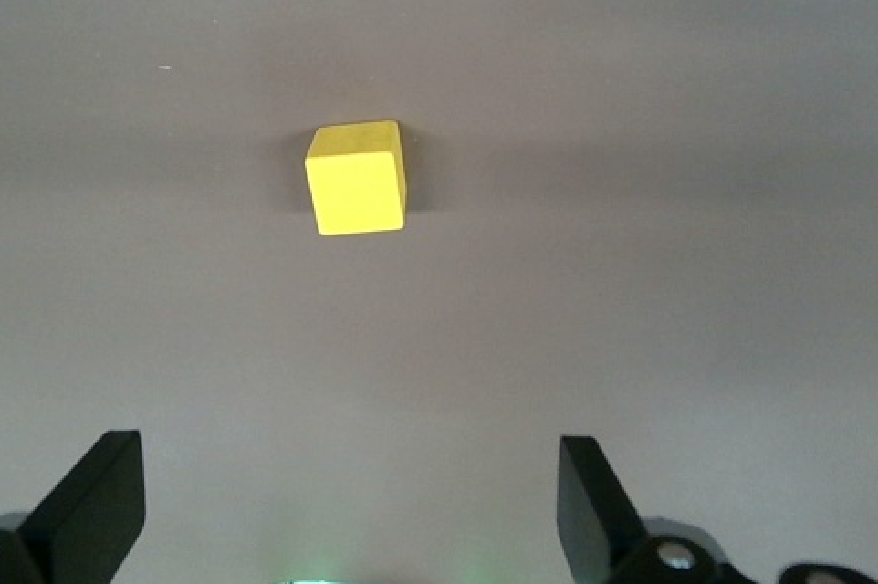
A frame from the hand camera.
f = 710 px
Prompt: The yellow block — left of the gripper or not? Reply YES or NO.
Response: YES

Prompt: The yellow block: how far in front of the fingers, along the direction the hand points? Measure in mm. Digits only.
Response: 230

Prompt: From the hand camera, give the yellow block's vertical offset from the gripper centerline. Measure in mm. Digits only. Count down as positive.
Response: -42

